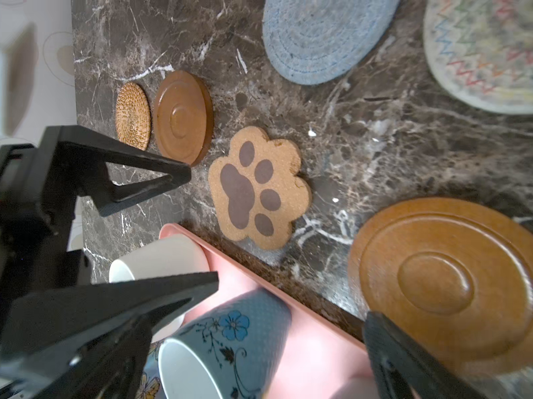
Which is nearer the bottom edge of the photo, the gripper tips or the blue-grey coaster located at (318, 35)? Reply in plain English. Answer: The gripper tips are closer to the bottom edge than the blue-grey coaster located at (318, 35).
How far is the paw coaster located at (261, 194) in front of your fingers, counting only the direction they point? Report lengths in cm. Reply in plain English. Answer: Along the gripper's pointing direction, the paw coaster located at (261, 194) lies ahead of the fingertips by 13.9 centimeters.
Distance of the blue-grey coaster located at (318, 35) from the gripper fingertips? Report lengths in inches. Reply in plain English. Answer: The gap from the gripper tips to the blue-grey coaster located at (318, 35) is around 7.5 inches.
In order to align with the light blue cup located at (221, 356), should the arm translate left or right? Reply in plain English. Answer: To reach the light blue cup located at (221, 356), the hand has to go left.
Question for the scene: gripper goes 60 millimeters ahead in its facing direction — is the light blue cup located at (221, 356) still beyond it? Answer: No
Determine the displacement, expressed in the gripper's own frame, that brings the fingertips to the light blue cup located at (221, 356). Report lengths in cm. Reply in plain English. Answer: Measured from the fingertips in the gripper frame, the light blue cup located at (221, 356) lies 2.3 centimeters to the left, 6.8 centimeters down and 2.7 centimeters forward.
